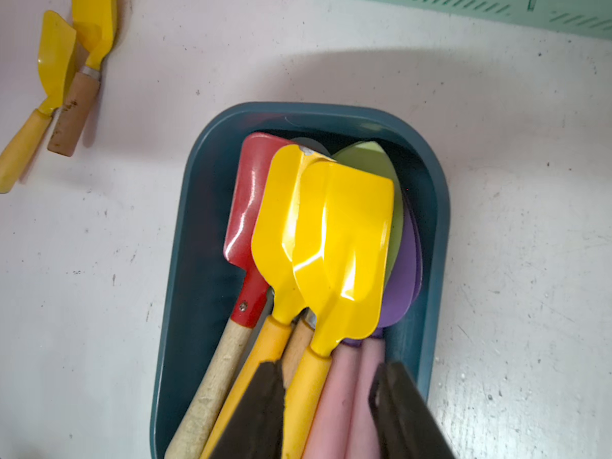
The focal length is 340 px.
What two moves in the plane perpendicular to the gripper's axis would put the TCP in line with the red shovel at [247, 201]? 6.2 centimetres left; 2.2 centimetres down
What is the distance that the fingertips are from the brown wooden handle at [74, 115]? 38.4 centimetres
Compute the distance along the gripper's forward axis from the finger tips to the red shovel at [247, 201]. 13.9 centimetres
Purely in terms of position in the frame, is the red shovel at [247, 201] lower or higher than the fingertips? higher
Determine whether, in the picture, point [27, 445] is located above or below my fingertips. below
